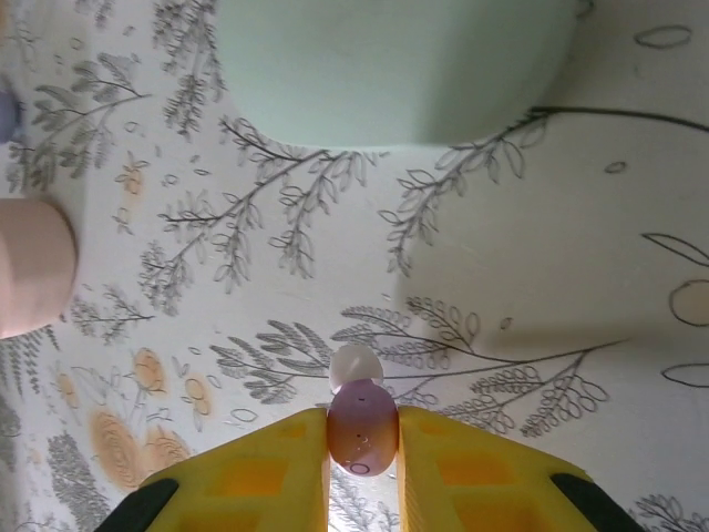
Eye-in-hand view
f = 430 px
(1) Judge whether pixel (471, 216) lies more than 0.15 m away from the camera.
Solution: No
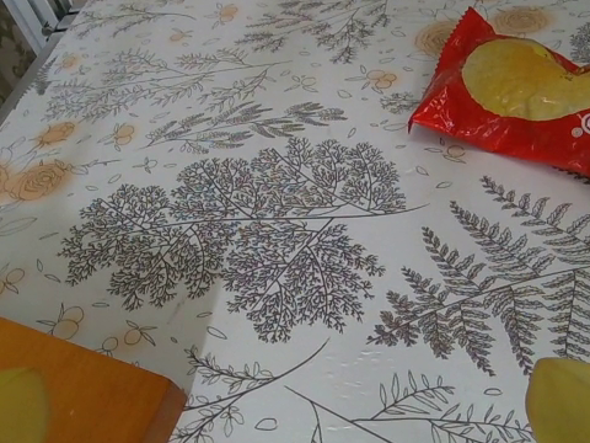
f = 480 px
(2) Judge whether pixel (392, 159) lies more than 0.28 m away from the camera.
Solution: No
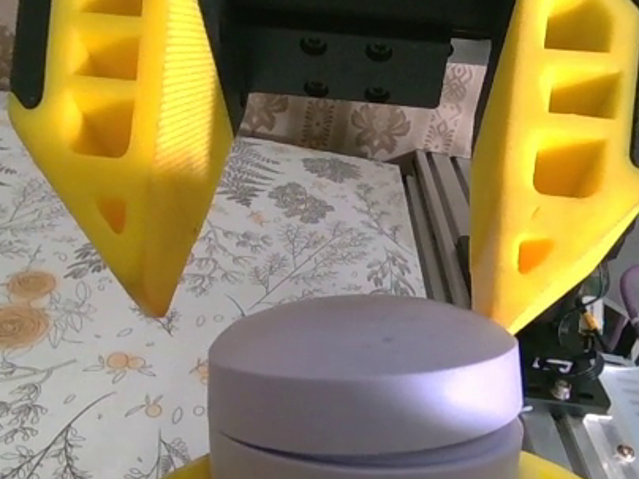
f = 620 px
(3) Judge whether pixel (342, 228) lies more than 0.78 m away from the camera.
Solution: No
